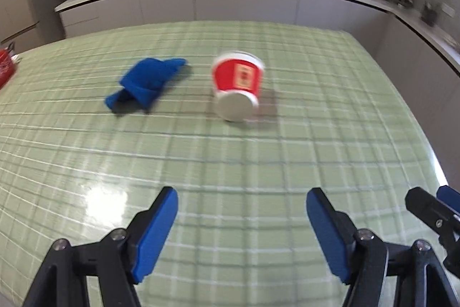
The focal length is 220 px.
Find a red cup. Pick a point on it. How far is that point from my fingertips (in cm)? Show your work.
Where the fingertips would meet: at (239, 191), depth ≈ 13.1 cm
Red cup: at (237, 89), depth ≈ 25.9 cm
Forward = object depth − fingertip depth = 25.9 − 13.1 = 12.8 cm
Right of the fingertips ≈ -0.3 cm
Down from the fingertips ≈ -8.8 cm
Total distance = √(forward² + right² + down²) = √(12.8² + (-0.3)² + (-8.8)²) = 15.5 cm
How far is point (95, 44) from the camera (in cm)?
44.6
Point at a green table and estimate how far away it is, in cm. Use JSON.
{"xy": [281, 161], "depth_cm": 25.2}
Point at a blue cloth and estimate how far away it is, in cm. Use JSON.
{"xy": [146, 86], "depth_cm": 31.0}
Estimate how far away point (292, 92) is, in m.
0.34
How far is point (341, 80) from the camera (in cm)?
36.8
